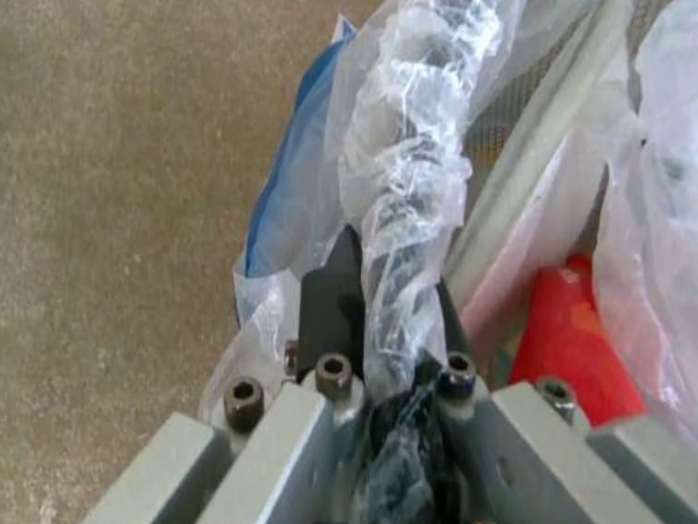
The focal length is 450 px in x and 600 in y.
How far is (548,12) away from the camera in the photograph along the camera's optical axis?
13.3 cm

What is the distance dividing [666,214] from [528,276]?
0.117 feet

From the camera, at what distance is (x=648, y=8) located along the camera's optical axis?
5.37 inches

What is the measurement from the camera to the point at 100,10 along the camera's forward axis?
46.9 centimetres

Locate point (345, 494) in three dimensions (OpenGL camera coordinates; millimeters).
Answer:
(-1, -37, -95)

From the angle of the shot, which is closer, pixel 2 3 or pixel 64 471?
pixel 64 471

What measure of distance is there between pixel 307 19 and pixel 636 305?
0.502m

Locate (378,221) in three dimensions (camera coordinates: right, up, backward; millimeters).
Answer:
(7, 7, -101)

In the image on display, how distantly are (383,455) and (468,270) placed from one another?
5.5cm

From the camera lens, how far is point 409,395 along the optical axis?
96 mm

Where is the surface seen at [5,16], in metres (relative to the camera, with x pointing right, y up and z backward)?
(-0.349, 0.188, -0.434)

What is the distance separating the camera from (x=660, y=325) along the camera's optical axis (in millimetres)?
116

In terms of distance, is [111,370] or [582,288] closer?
[582,288]

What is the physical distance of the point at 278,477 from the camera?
0.071 meters

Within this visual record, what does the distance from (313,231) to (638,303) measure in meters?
0.092

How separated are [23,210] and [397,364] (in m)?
0.424

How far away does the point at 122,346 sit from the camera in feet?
1.258

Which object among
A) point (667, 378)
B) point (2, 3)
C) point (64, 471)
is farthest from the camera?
point (2, 3)

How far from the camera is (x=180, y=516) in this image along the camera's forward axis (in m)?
0.073

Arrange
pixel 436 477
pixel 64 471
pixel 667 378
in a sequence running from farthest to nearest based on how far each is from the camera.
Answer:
pixel 64 471 → pixel 667 378 → pixel 436 477

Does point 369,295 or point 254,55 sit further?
point 254,55

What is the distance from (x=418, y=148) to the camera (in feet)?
0.337
